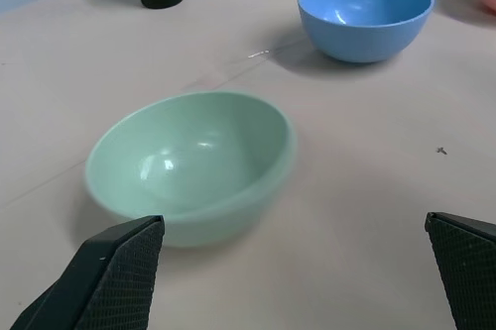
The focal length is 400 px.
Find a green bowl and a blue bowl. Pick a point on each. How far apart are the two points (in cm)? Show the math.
Green bowl: pixel (198, 160), depth ≈ 30.7 cm
Blue bowl: pixel (362, 18), depth ≈ 42.8 cm
Offset in the image plane ≈ 23.1 cm
Depth offset = 42.8 - 30.7 = 12.1 cm
Distance = √(offset in the image plane² + depth offset²) = √(23.1² + 12.1²) = 26.1 cm
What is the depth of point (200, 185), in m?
0.294
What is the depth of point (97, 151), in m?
0.260
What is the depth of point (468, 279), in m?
0.084
